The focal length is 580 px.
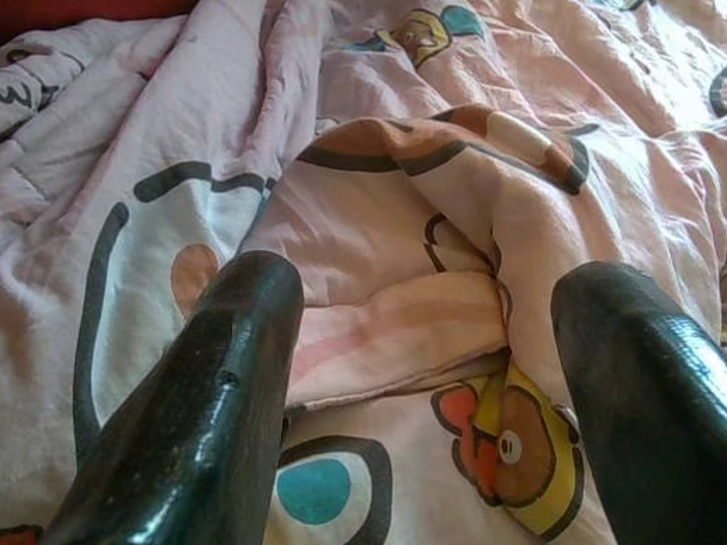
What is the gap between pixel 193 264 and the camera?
264 mm

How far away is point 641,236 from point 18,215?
29.3cm

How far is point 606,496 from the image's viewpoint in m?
0.083

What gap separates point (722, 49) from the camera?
689 millimetres

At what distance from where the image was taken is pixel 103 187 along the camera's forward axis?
0.252 m

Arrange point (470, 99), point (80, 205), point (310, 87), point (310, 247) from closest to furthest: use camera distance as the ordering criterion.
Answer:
1. point (80, 205)
2. point (310, 247)
3. point (310, 87)
4. point (470, 99)

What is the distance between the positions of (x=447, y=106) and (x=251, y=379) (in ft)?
1.381

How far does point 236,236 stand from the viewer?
0.930 ft

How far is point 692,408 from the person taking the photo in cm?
6.1

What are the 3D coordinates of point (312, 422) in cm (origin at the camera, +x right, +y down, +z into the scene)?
(-2.1, 6.1, 23.6)

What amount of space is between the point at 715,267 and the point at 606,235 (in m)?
0.132

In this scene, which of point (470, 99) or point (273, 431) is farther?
point (470, 99)

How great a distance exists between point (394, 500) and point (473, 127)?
0.657 ft

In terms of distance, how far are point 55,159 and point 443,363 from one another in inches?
7.68

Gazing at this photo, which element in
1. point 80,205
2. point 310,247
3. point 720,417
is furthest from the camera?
point 310,247

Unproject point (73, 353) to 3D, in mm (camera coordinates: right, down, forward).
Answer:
(-112, 31, 224)

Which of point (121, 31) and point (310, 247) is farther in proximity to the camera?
point (121, 31)

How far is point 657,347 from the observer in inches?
2.70

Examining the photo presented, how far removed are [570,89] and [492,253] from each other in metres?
0.306

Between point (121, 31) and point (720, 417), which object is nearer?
point (720, 417)

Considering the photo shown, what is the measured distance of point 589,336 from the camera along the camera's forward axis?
87 mm

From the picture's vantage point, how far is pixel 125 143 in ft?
0.873

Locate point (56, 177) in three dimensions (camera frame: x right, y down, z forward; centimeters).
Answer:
(-13.4, -4.2, 25.1)
